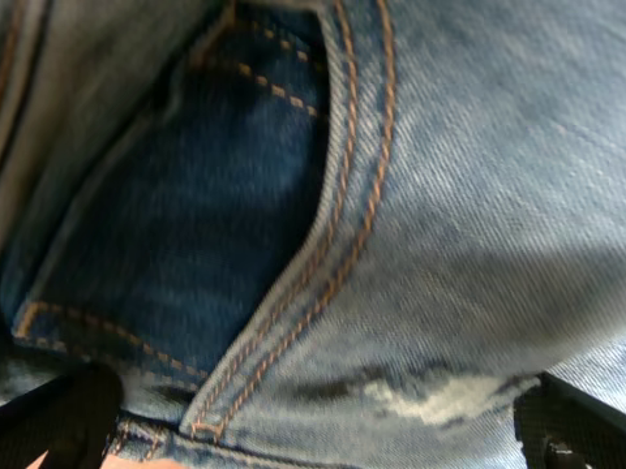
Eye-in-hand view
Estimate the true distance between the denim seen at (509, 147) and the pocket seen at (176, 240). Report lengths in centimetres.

roughly 6.6 centimetres

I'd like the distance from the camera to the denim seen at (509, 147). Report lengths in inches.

Close to 3.1 inches.

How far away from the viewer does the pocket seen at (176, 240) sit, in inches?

3.2 inches.

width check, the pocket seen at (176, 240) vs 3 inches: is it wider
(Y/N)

N

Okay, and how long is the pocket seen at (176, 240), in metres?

Roughly 0.080 metres at its longest.

